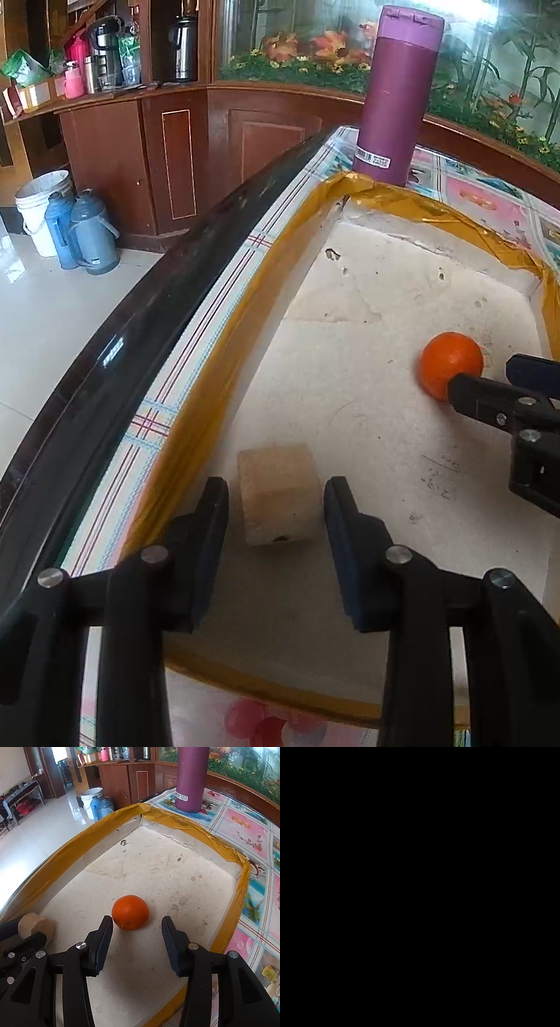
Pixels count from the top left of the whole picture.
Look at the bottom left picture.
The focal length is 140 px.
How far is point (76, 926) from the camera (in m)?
0.14
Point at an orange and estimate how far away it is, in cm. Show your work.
Pixel: (130, 912)
Edge pixels: (111, 912), (149, 912)
Apparent size = 149 - 111 = 38 px
Actual size ~ 3.7 cm
Distance from the camera = focal length * actual size / apparent size = 140 * 3.7 / 38 = 13.6 cm
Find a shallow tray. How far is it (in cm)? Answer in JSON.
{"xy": [241, 890], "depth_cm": 11.6}
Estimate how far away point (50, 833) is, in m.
1.64
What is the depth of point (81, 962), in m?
0.07
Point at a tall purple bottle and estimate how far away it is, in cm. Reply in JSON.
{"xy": [191, 772], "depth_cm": 19.1}
